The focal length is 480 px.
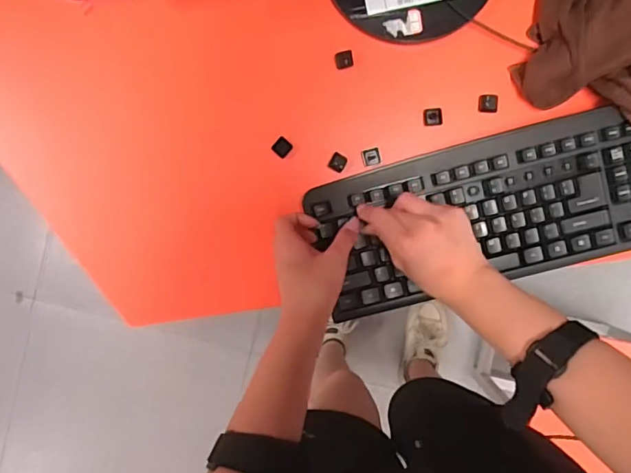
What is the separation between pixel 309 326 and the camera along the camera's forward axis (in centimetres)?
38.4

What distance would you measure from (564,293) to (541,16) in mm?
1103

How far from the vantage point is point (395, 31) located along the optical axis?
493 mm

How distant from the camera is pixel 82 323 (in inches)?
53.68

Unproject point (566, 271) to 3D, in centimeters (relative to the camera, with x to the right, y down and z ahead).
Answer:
(72.0, 9.9, 138.0)

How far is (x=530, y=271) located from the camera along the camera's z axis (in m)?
0.487

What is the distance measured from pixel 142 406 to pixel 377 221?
116.0cm

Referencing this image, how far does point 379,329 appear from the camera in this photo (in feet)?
4.406

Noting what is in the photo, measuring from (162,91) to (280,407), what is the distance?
14.72 inches

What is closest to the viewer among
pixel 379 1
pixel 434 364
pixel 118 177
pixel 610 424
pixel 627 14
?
pixel 610 424

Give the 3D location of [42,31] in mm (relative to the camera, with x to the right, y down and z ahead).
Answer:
(-290, -219, 513)

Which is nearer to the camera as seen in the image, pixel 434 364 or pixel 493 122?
pixel 493 122

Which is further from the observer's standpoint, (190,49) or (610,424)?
(190,49)

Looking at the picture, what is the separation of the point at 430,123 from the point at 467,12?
119 millimetres

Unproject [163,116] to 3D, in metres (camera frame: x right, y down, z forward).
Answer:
(-0.173, -0.136, 0.548)

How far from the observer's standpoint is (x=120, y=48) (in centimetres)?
52.3

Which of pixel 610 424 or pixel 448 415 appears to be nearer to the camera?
pixel 610 424

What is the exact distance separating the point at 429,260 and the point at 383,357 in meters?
1.000

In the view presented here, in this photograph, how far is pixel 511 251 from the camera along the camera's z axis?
0.478 meters

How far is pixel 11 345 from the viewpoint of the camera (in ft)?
4.560

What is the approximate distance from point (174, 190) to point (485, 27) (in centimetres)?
38.4

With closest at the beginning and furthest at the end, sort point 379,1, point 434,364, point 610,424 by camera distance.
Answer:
point 610,424, point 379,1, point 434,364

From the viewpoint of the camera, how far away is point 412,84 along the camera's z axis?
0.497m
